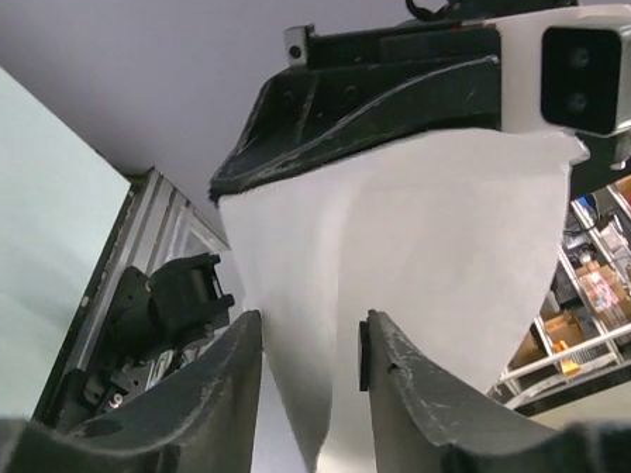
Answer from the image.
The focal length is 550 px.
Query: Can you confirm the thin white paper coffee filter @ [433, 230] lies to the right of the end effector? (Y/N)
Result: Y
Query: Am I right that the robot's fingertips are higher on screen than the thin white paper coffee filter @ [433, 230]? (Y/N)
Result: N
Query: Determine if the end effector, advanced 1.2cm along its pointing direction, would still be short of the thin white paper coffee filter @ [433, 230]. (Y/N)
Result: Y
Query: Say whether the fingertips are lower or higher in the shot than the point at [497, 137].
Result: lower
